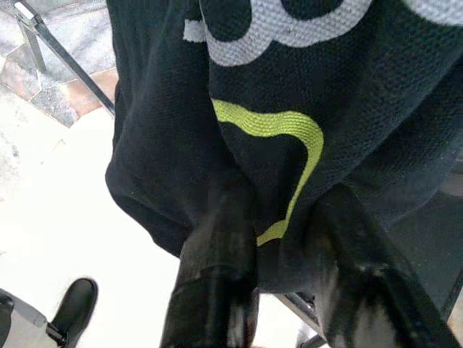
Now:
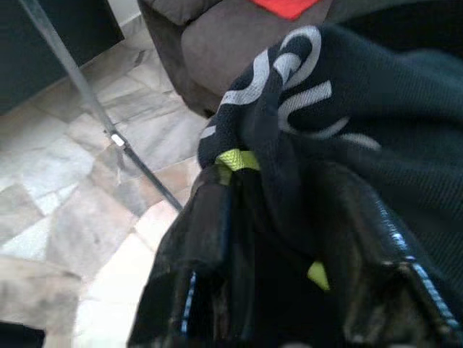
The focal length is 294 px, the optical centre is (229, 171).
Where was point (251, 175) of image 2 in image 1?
moved
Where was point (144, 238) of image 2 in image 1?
[75, 150]
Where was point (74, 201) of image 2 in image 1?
out of view
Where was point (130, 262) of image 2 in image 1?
[60, 176]
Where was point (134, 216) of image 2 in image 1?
[61, 125]
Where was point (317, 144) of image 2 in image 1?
moved
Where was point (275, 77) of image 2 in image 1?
moved
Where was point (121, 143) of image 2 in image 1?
[30, 16]
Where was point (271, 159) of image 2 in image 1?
moved
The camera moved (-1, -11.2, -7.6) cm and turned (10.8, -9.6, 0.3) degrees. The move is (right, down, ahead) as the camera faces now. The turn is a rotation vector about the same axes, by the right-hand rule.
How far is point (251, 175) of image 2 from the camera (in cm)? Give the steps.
In image 1: it moved, so can't triangulate
Estimated depth ≈ 8.5 cm
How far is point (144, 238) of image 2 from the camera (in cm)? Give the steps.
In image 1: (75, 150)
Lens distortion: small
Without the rotation = (75, 150) rotated by (-10.8, 9.6, -0.3) degrees = (133, 206)
Parallax in y = 206 - 238 = -32 px
Pixels from centre = 206 - 171 = 35 px
Depth = (focal length · move down - pixels from centre · move ahead) / parallax = (294 · (-11.2) - 35 · (-7.6)) / (-32) = (-3292.8 - (-266)) / (-32) = -3026.8 / (-32) = 94.6 cm
